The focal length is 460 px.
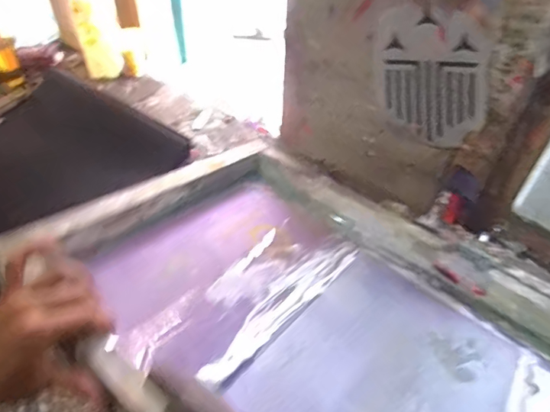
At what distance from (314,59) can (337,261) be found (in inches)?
14.81

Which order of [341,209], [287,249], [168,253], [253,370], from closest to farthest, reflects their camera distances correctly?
[253,370]
[168,253]
[287,249]
[341,209]

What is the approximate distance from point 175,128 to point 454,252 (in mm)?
552

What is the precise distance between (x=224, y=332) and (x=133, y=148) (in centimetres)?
51.6

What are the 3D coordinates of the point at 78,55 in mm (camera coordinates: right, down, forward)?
(-461, -353, 1016)

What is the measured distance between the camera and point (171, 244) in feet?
1.880

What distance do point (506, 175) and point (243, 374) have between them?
0.563 metres

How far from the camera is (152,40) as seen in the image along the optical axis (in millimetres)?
995

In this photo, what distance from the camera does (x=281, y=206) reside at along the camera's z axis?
2.336 ft

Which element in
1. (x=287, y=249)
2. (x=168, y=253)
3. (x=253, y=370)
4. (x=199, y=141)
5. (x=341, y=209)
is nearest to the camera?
(x=253, y=370)

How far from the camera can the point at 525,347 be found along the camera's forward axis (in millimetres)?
582

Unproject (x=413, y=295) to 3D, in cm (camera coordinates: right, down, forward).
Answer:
(16.9, 10.9, 60.1)

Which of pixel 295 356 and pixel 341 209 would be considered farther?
pixel 341 209

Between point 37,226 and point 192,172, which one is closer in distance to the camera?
point 37,226

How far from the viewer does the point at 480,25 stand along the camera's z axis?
1.966 ft

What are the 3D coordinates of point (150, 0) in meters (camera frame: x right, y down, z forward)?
(-0.276, -0.458, 0.968)

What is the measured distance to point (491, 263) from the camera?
0.611m

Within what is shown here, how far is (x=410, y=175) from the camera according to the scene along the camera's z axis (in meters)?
0.820

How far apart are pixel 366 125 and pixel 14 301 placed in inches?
24.98

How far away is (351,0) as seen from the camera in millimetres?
688

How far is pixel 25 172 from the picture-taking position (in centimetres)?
85.5

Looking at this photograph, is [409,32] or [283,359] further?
[409,32]

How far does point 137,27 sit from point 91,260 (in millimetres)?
653
